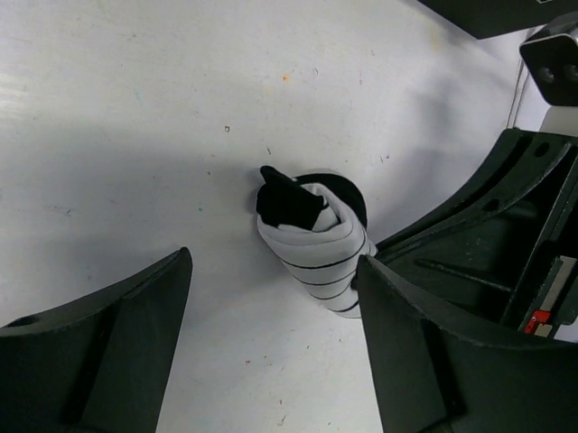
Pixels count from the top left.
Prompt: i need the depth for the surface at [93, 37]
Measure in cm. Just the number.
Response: 12.9

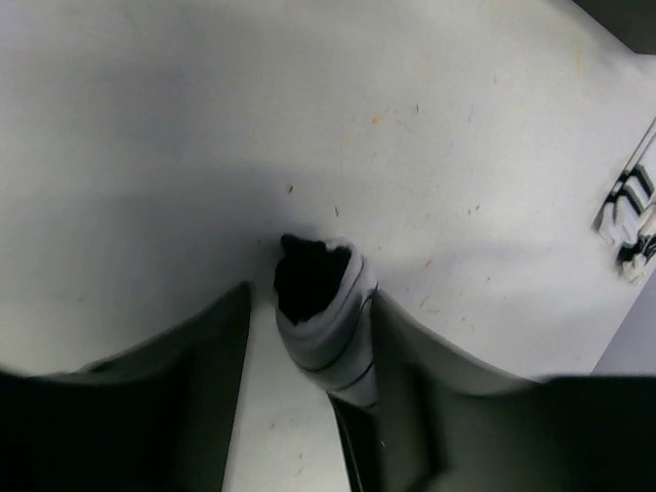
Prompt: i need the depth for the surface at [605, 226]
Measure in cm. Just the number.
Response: 32.9

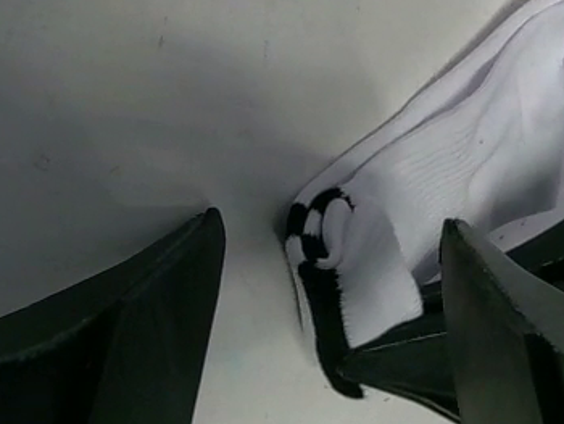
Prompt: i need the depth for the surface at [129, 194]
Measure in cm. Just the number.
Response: 13.7

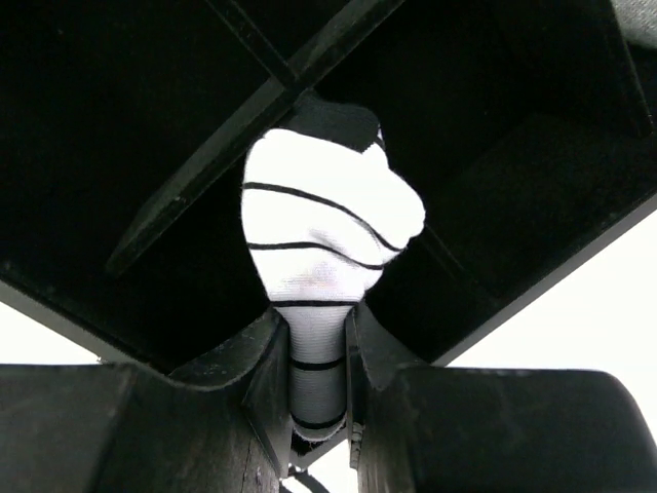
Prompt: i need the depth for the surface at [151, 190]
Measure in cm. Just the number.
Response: 15.7

